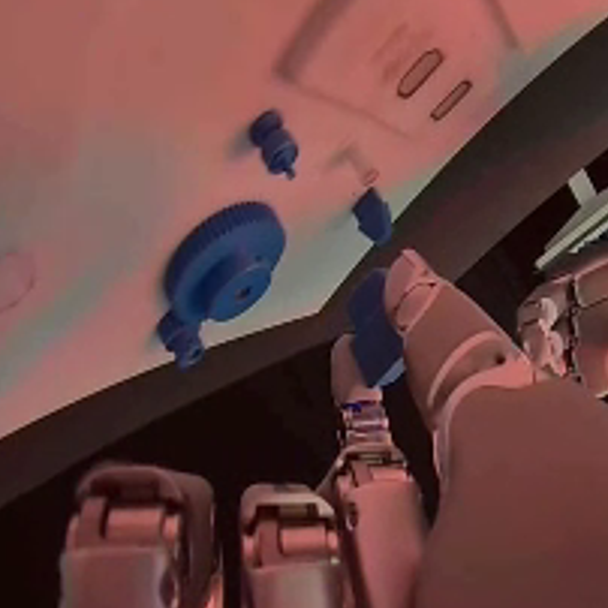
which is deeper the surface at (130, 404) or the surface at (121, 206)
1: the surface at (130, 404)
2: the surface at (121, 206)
1: the surface at (130, 404)

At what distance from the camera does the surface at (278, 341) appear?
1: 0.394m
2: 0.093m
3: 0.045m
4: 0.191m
1: 0.394m

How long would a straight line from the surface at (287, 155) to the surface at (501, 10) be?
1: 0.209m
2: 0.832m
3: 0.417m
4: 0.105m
4: 0.105m

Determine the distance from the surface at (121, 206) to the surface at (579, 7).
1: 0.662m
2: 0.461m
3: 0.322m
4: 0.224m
4: 0.224m

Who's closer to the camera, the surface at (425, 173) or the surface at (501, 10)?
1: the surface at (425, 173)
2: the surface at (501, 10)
2: the surface at (501, 10)

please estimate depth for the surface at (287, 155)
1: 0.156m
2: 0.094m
1: 0.156m

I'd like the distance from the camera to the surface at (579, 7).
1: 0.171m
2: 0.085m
1: 0.171m

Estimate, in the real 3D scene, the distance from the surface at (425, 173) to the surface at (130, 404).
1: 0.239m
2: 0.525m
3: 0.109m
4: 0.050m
1: 0.239m

